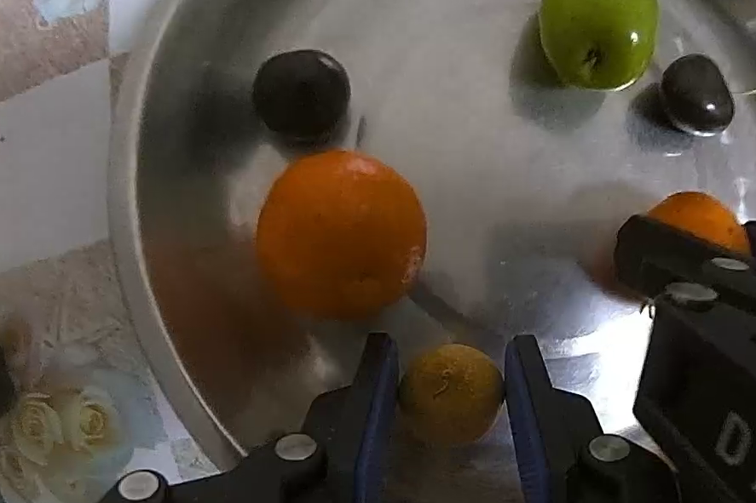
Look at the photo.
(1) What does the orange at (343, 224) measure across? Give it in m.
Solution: Roughly 0.039 m
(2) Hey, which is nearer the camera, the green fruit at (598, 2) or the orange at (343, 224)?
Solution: The orange
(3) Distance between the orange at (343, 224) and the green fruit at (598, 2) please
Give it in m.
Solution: Roughly 0.092 m
